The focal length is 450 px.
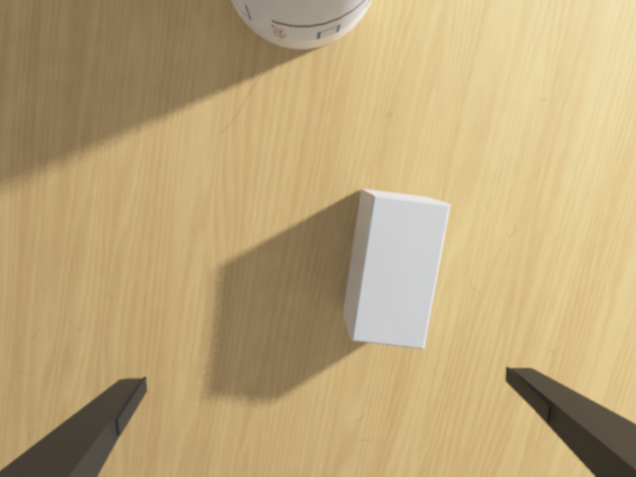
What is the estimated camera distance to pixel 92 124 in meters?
0.205

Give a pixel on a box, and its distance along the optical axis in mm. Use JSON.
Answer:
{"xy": [394, 267], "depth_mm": 186}

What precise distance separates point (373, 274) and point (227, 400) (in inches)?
4.24

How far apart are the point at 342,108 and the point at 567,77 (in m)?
0.103

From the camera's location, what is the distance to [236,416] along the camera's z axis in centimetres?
23.3

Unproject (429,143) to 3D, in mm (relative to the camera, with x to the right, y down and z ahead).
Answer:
(52, -44, 213)

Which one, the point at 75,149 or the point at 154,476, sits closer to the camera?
the point at 75,149

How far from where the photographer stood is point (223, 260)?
0.717 ft

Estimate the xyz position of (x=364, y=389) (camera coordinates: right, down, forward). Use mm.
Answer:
(23, 77, 234)

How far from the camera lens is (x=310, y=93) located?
207mm

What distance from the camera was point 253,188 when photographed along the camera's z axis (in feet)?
0.700

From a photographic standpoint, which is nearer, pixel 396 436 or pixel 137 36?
pixel 137 36

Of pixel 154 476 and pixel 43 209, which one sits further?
pixel 154 476

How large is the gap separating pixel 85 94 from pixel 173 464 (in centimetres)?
19.0

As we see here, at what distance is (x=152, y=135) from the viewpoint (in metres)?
0.207

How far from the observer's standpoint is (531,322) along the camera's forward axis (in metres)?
0.231

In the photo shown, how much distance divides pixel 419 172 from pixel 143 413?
184mm

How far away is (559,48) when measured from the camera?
20.8 cm
